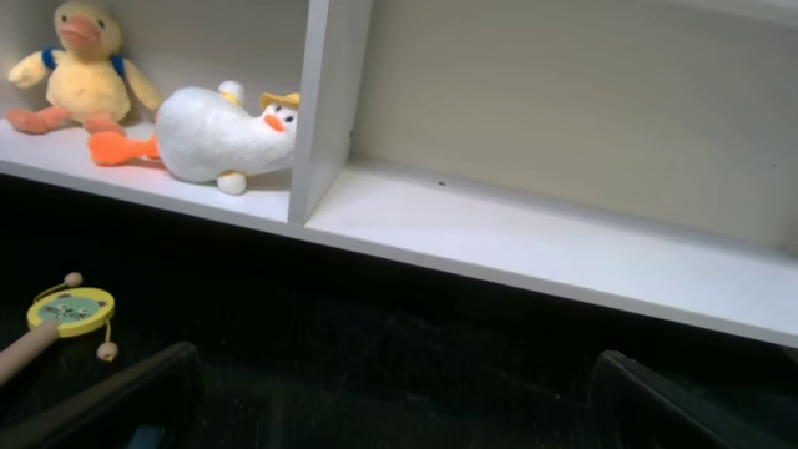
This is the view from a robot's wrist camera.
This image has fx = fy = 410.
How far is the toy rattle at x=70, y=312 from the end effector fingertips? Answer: 11.6 in
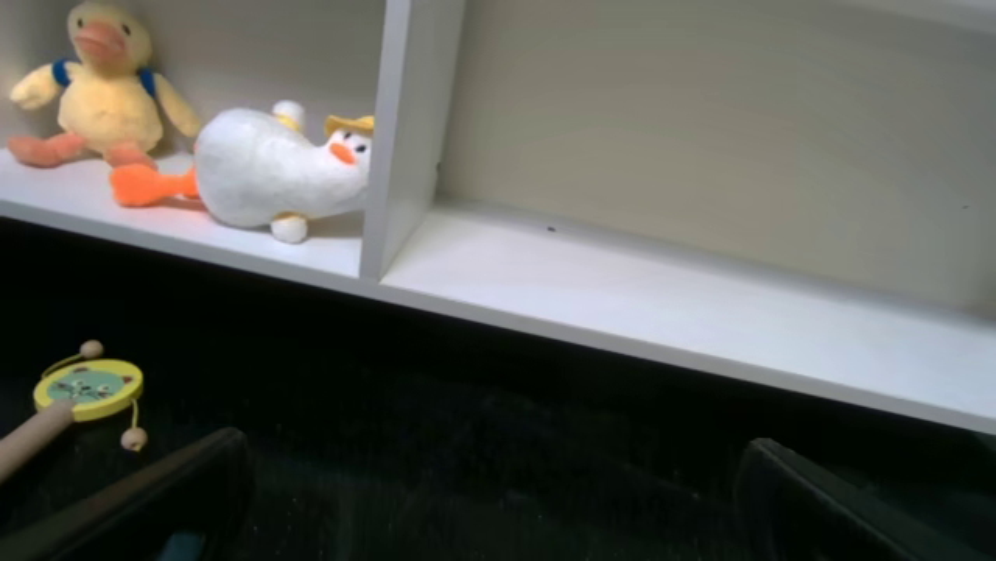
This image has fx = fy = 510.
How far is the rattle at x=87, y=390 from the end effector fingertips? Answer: 11.6 in
